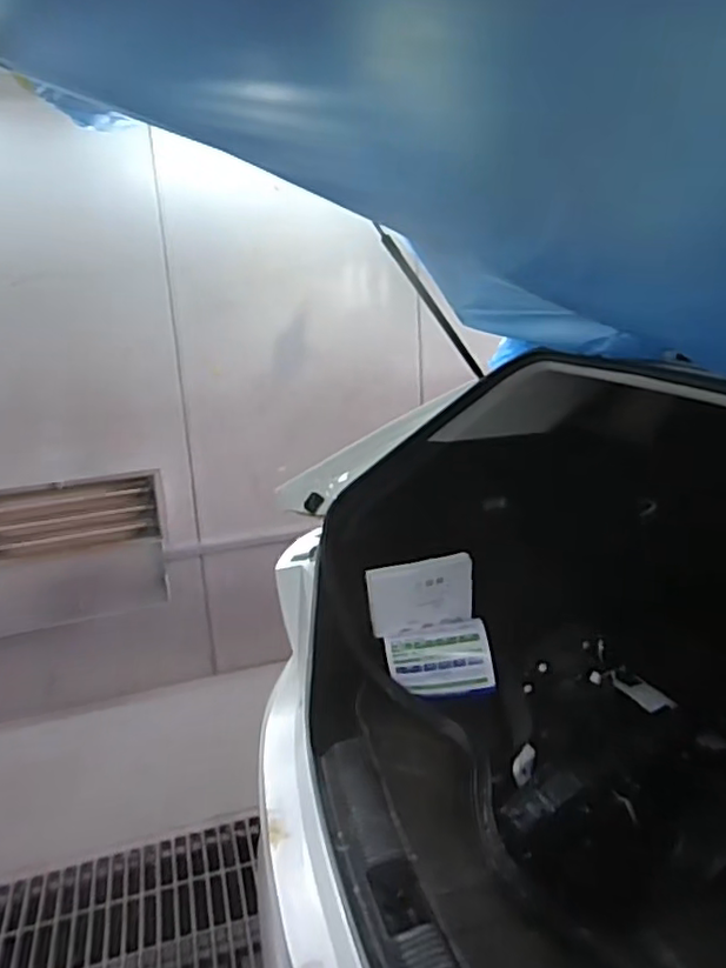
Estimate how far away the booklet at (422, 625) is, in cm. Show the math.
Edges: (417, 561), (442, 696)
Actual size ≈ 29.3 cm
Apparent size = √((442 − 417)² + (696 − 561)²) = 137 px
Focal length ≈ 720 px
Depth = focal length × actual size / apparent size = 720 × 29.3 / 137 = 154.0 cm
